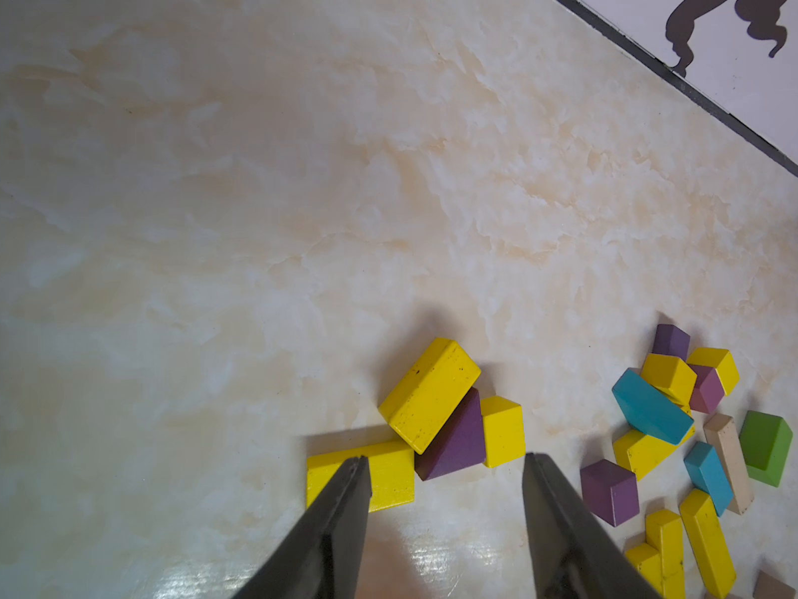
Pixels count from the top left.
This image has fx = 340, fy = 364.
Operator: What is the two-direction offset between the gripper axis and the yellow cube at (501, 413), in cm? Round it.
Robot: right by 4, down by 7
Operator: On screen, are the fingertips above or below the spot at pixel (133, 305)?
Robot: below
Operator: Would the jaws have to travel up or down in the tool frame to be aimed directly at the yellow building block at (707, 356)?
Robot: down
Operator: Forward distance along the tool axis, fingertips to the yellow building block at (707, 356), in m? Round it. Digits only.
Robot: 0.20
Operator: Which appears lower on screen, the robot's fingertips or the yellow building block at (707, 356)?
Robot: the robot's fingertips
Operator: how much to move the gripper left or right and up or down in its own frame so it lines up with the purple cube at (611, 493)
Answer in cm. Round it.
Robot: right by 12, down by 15
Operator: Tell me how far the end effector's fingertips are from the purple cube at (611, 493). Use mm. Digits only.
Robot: 219
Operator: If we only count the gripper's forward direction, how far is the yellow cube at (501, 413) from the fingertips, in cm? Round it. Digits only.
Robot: 9
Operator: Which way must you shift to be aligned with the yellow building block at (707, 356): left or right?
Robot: right
